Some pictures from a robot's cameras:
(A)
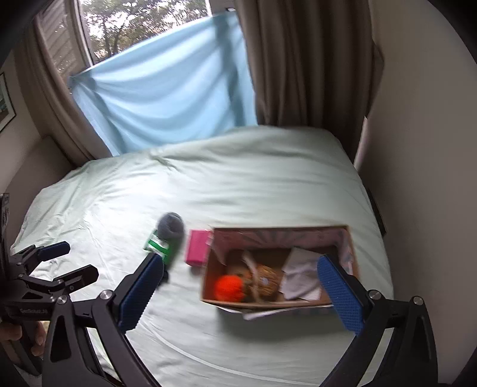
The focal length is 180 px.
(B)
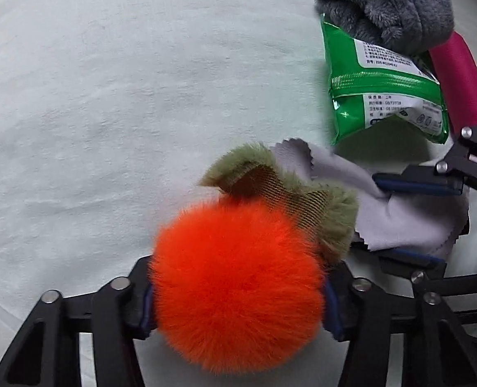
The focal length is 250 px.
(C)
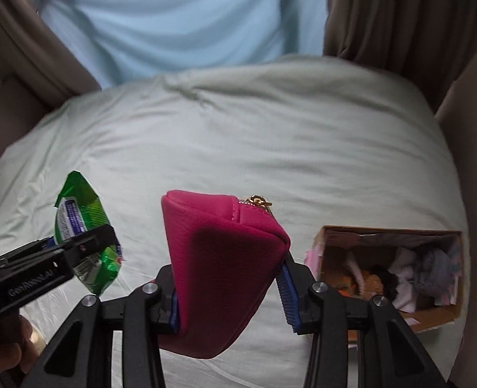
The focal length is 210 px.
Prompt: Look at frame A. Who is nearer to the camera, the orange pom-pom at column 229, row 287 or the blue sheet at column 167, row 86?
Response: the orange pom-pom

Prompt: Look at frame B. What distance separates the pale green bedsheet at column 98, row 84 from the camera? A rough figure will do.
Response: 0.13 m

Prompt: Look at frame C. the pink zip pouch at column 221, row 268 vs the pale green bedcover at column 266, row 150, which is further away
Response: the pale green bedcover

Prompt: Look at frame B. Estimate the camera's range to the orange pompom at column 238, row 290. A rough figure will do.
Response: 0.08 m

